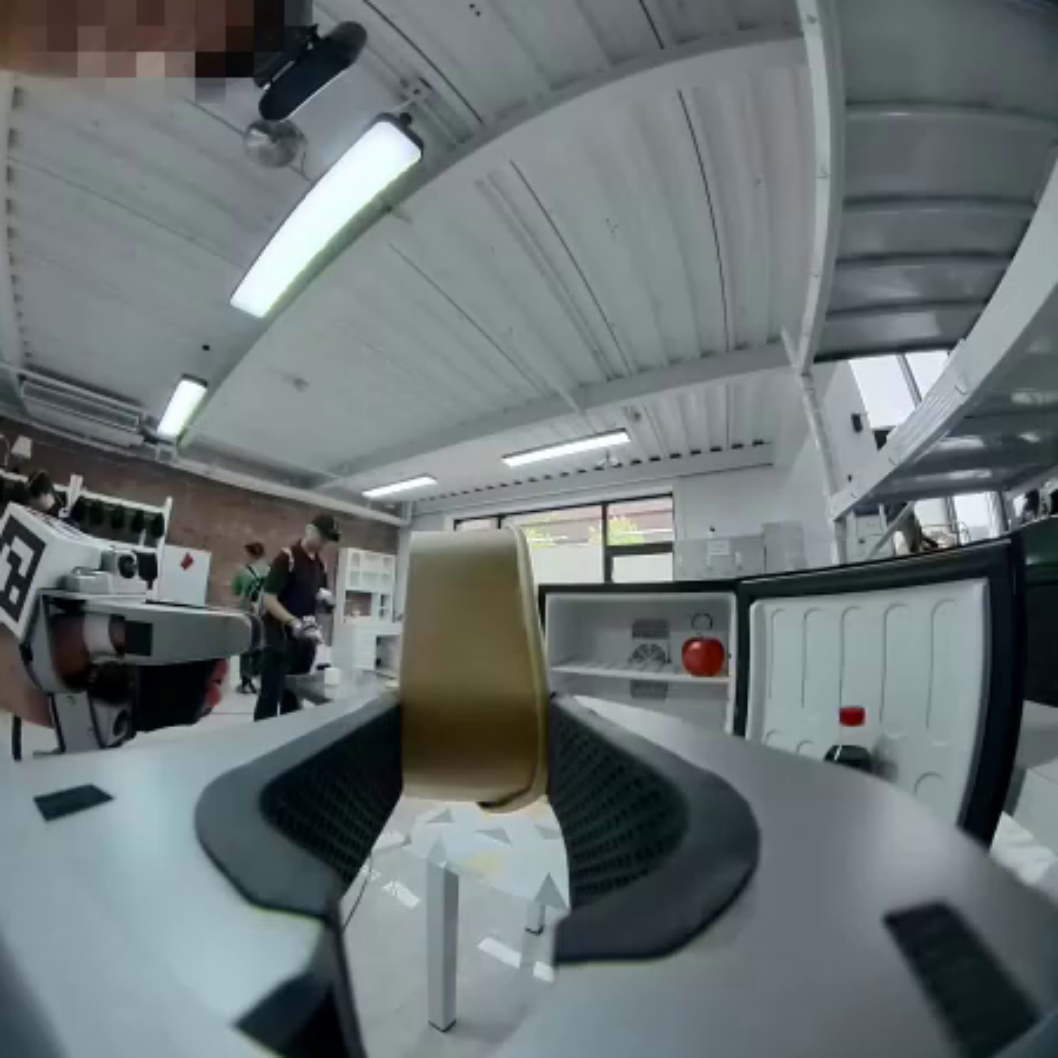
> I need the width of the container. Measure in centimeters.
4.2
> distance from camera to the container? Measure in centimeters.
10.0
